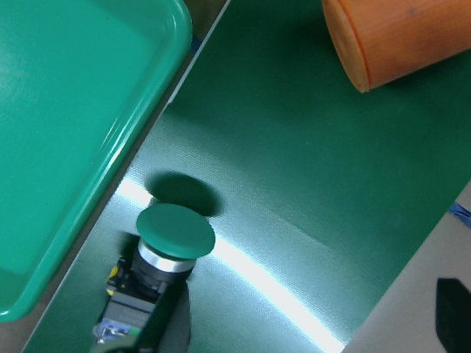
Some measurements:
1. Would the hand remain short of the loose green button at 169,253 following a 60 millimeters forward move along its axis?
No
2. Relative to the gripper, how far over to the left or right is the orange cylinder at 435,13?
Best guess: 46 millimeters to the right.
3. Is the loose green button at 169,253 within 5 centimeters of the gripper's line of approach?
No
